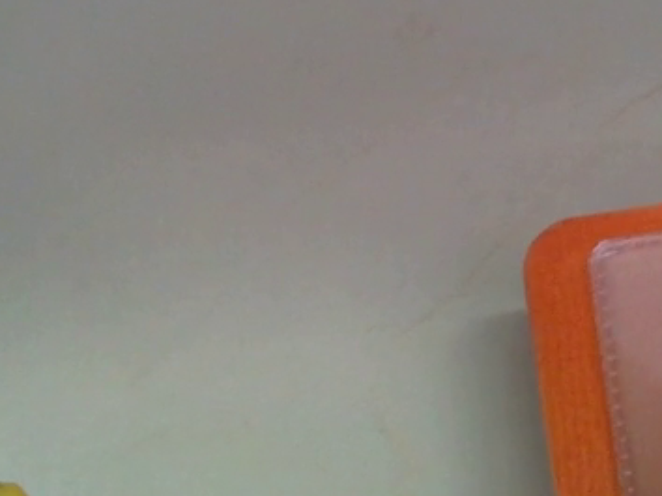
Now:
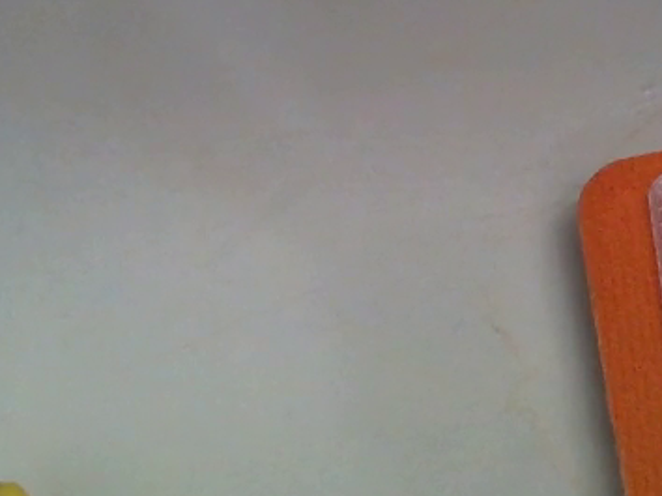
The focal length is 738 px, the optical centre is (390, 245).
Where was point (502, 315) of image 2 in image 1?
[387, 417]
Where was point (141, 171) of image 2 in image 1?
[67, 306]
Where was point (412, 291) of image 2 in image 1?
[307, 399]
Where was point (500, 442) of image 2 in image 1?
out of view
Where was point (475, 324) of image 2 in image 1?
[364, 426]
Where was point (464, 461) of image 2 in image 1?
out of view
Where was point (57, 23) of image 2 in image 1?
out of view
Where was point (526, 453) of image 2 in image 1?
out of view
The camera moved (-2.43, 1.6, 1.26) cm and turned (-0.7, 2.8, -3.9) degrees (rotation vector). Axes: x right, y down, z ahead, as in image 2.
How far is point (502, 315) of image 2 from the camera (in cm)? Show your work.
Match in image 1: (387, 417)
Lens distortion: small
With the camera's turn undone = (387, 417) rotated by (0.7, -2.8, 3.9) degrees = (340, 406)
Shift in x = 340 - 502 = -162 px
Pixels from centre = 340 - 390 = -50 px
Depth = (focal length * move right - pixels from centre * move ahead) / shift = (738 * (-2.43) - (-50) * 1.26) / (-162) = (-1793.34 - (-63)) / (-162) = -1730.34 / (-162) = 10.7 cm
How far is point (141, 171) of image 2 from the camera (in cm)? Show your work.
Match in image 1: (67, 306)
Lens distortion: small
With the camera's turn undone = (67, 306) rotated by (0.7, -2.8, 3.9) degrees = (20, 274)
Shift in x = 20 - 141 = -121 px
Pixels from centre = 20 - 390 = -370 px
Depth = (focal length * move right - pixels from centre * move ahead) / shift = (738 * (-2.43) - (-370) * 1.26) / (-121) = (-1793.34 - (-466.2)) / (-121) = -1327.14 / (-121) = 11.0 cm
